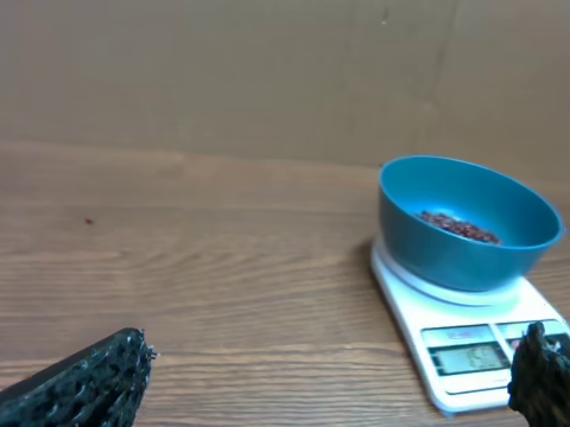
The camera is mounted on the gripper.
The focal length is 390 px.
- Horizontal alignment with the scale at pixel (463, 326) requires moving which way, left or right?
- Right
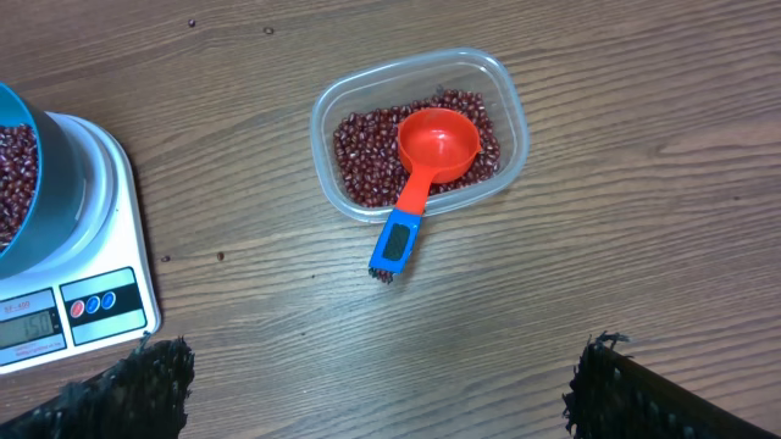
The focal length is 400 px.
- Horizontal alignment with the scale at pixel (79, 303) requires moving which way, left or right?
- Left
